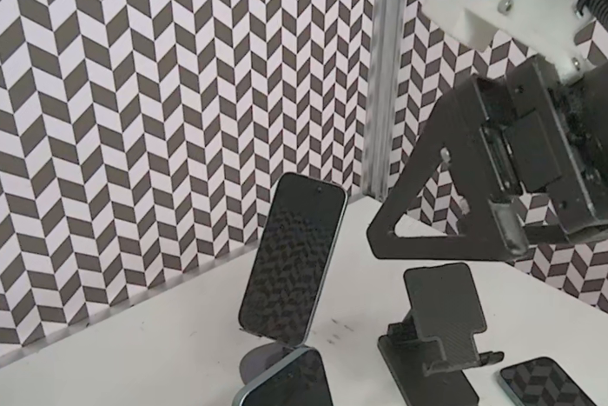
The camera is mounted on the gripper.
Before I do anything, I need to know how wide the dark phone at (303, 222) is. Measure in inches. 2.7 in.
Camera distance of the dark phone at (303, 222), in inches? 21.4 in.
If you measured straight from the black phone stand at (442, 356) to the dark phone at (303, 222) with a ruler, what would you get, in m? 0.169 m.
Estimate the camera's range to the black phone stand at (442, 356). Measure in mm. 521 mm.
